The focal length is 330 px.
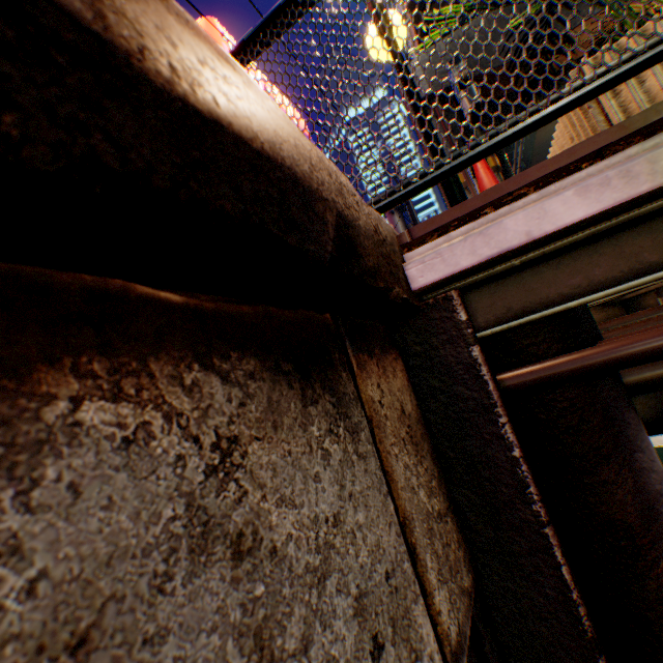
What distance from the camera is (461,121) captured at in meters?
5.68

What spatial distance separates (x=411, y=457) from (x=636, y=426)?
114 centimetres

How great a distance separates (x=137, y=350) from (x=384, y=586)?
2.27ft

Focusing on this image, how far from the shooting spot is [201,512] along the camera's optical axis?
1.36ft

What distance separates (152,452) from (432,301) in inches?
48.0

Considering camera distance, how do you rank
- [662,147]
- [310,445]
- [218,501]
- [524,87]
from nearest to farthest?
[218,501], [310,445], [662,147], [524,87]

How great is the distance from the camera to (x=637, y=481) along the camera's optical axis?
1.38 m

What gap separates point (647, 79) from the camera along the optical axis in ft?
4.29

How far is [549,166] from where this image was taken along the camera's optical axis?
118cm

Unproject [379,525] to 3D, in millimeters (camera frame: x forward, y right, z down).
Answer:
(778, 113, 456)

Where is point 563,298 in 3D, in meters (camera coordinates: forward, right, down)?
(1.31, 0.91, -0.13)

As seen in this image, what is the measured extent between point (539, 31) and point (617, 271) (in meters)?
0.88

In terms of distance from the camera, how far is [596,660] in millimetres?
1124

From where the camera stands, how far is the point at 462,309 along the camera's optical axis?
1348 mm

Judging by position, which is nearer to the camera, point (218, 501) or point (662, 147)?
point (218, 501)

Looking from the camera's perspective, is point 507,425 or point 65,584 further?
point 507,425

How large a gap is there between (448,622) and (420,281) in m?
1.07

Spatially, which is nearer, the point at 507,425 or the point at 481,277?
the point at 507,425

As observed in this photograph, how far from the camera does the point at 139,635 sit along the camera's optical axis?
1.04ft

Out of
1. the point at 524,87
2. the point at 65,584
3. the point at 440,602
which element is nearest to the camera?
the point at 65,584

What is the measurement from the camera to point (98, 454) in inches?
13.4

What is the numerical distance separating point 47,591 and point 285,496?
0.32 metres

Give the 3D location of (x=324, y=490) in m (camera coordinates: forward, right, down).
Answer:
(0.64, -0.01, 0.31)
